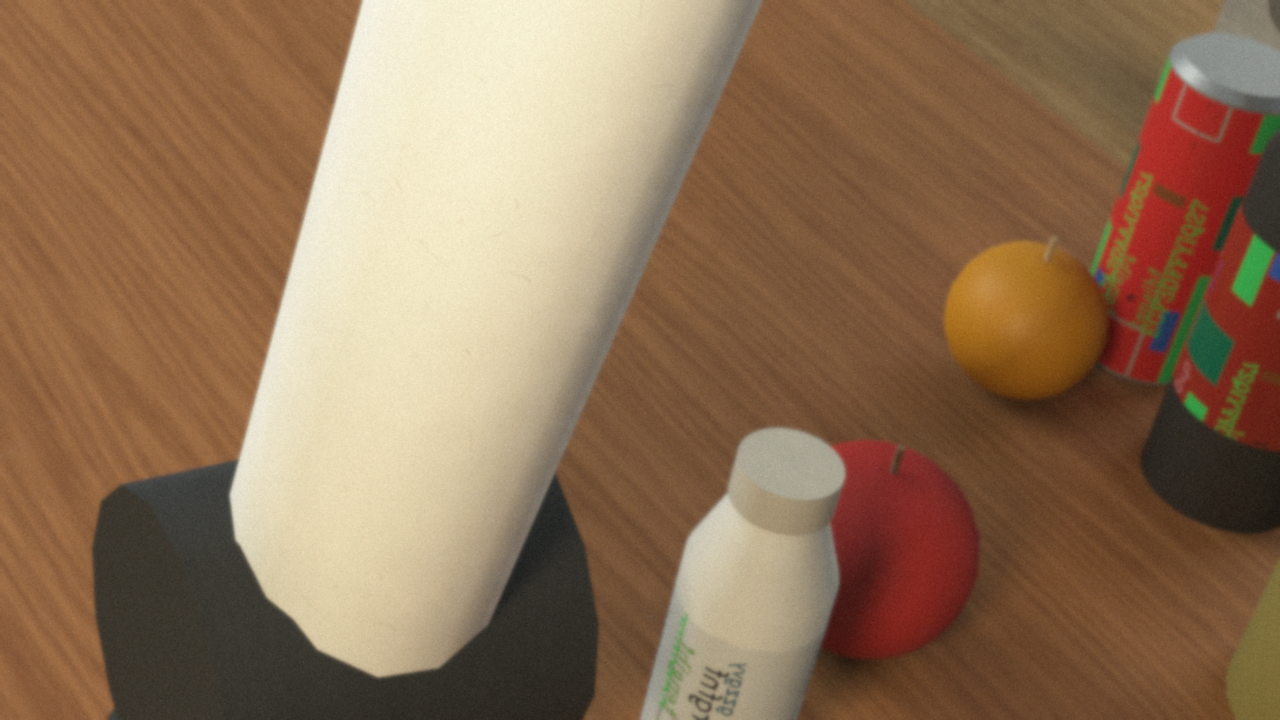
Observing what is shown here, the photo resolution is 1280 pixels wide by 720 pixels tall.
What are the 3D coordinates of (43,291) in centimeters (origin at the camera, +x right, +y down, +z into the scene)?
(-21.5, -2.5, 82.2)

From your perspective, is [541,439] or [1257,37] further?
[1257,37]

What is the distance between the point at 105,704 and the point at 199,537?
15.6 cm

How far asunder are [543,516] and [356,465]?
0.094 meters

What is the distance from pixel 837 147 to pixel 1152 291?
0.606 feet

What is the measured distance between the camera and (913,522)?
0.709m

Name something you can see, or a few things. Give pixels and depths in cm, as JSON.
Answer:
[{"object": "bottle", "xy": [753, 588], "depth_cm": 62.4}]

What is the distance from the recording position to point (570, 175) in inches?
16.50

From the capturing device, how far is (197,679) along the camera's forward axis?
1.763 feet

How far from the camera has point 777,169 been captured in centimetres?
98.1

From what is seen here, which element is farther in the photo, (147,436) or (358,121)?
(147,436)

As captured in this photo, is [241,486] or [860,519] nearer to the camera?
[241,486]

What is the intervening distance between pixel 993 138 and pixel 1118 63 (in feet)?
6.565

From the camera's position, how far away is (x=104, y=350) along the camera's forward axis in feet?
2.632

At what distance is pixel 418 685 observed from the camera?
552 millimetres

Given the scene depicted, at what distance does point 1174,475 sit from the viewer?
32.93 inches

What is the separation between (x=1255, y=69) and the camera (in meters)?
0.838

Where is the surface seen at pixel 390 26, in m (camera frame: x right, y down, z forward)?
(-0.046, -0.061, 0.417)
